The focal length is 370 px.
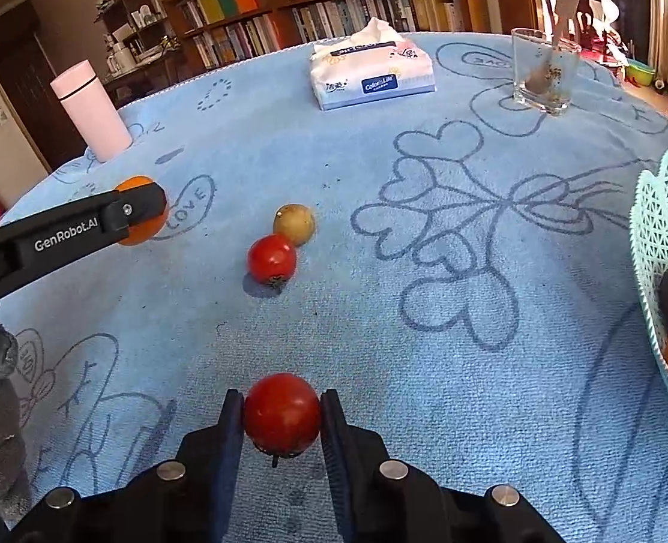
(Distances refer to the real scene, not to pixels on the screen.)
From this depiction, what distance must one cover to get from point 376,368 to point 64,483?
0.178 meters

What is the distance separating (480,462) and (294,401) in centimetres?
8.0

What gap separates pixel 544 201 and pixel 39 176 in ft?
12.778

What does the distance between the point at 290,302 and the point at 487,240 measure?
117 millimetres

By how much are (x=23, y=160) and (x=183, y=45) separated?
2.159 m

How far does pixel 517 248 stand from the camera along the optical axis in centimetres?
18.9

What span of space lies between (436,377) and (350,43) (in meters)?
0.358

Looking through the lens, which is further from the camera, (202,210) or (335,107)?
(335,107)

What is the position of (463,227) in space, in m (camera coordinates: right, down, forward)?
(0.077, -0.027, 0.209)

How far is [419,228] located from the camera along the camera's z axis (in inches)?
8.52

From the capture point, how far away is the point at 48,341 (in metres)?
0.216

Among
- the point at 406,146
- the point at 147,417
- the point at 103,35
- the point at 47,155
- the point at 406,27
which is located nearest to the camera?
the point at 147,417

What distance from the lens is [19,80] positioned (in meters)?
2.399

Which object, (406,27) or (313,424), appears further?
(406,27)

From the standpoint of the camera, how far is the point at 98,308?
22.8 cm

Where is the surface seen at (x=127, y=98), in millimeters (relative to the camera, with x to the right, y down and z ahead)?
(-1663, -1532, 2523)

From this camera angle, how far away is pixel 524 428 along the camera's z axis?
12.7 cm

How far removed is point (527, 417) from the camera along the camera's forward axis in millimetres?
130

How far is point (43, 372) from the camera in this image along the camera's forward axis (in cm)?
19.5

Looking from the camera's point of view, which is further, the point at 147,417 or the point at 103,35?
the point at 103,35

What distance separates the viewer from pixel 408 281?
19.1cm

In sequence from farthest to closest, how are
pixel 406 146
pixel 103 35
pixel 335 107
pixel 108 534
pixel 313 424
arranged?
pixel 103 35
pixel 335 107
pixel 406 146
pixel 313 424
pixel 108 534

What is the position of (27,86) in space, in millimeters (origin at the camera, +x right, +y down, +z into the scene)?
(-3066, -2105, 2507)
